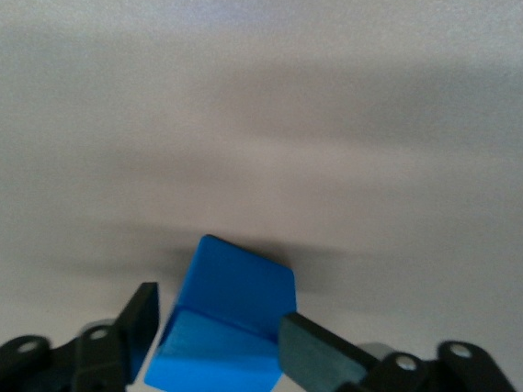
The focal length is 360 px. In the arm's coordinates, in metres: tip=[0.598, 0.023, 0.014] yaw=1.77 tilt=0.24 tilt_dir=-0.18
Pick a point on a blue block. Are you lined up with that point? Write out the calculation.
Blue block: pixel (218, 343)
Where the gripper would land: (227, 302)
Error right in the image: about 0.003 m
Error up in the image: about 0.013 m (measured parallel to the ground, though from here the point appears below the landing spot)
Image right, in the arm's axes = (cos(yaw), sin(yaw)) = (cos(1.77), sin(1.77)) = (-0.198, 0.980)
Image up, in the arm's axes = (-sin(yaw), cos(yaw)) = (-0.980, -0.198)
Move = error right * image right + error up * image up = 0.003 * (-0.198, 0.980) + 0.013 * (-0.980, -0.198) = (-0.013, 0.000) m
Goal = tip + move = (0.598, 0.023) + (-0.013, 0.000) = (0.585, 0.023) m
Length of the move = sqrt((-0.013)^2 + 0.000^2) = 0.013 m
Lined up (within 0.02 m)? 0.013 < 0.02, so yes
